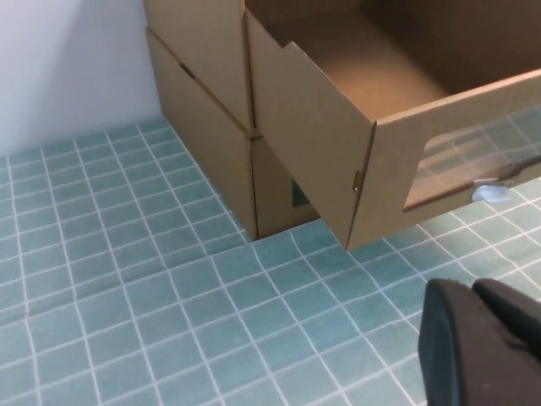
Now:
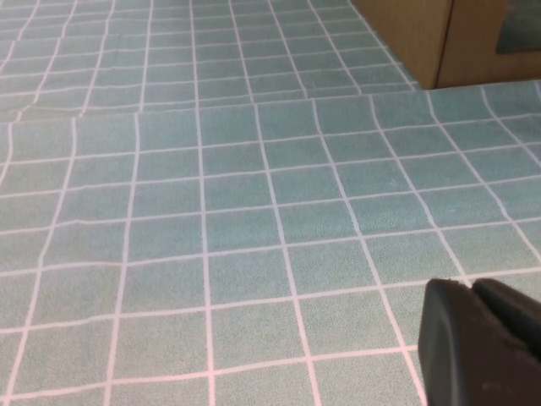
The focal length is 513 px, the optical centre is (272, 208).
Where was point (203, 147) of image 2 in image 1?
[87, 336]
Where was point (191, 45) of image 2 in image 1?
[56, 221]
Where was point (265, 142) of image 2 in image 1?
[137, 319]
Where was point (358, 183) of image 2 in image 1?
[213, 345]
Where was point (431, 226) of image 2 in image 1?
[267, 373]
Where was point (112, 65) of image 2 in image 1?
out of view
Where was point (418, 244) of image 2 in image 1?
[259, 391]
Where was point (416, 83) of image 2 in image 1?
[244, 231]
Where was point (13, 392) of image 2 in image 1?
out of view
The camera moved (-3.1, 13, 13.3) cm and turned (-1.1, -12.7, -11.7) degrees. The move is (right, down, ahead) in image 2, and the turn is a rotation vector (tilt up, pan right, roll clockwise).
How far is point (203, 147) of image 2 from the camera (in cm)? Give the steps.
In image 1: (87, 336)
Lens distortion: small
Corrected for the turn = (87, 336) rotated by (1.1, 12.7, 11.7) degrees = (188, 292)
Shift in y = 292 - 147 = 145 px
Pixels from centre = 292 - 208 = 84 px
Depth = (focal length * move down - pixels from centre * move ahead) / shift = (513 * 13 - 84 * 13.3) / 145 = (6669 - 1117.2) / 145 = 5551.8 / 145 = 38.3 cm
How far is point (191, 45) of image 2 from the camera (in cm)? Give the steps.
In image 1: (56, 221)
Lens distortion: small
Corrected for the turn = (56, 221) rotated by (1.1, 12.7, 11.7) degrees = (182, 181)
Shift in y = 181 - 45 = 136 px
Pixels from centre = 181 - 208 = -27 px
Depth = (focal length * move down - pixels from centre * move ahead) / shift = (513 * 13 - (-27) * 13.3) / 136 = (6669 - (-359.1)) / 136 = 7028.1 / 136 = 51.7 cm
